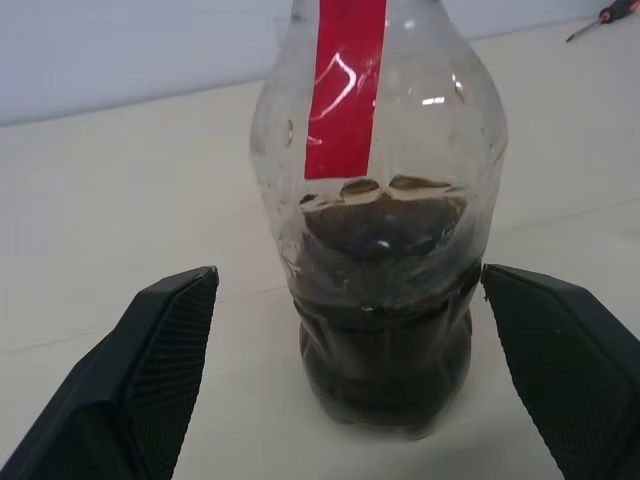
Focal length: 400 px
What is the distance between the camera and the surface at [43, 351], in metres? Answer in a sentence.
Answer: The camera sees the surface at [43, 351] at a depth of 0.180 metres.
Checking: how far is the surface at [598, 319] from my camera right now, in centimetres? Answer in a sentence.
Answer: Measured from the camera, the surface at [598, 319] is 6.7 centimetres away.
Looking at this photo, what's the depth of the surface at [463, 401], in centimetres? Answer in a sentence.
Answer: The camera is separated from the surface at [463, 401] by 13.7 centimetres.
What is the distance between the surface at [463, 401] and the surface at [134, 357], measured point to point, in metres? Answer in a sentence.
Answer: The segment joining the surface at [463, 401] and the surface at [134, 357] has a length of 0.116 metres.
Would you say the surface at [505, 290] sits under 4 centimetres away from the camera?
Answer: No.
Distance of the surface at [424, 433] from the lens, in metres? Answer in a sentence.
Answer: The surface at [424, 433] appears at a camera distance of 0.133 metres.
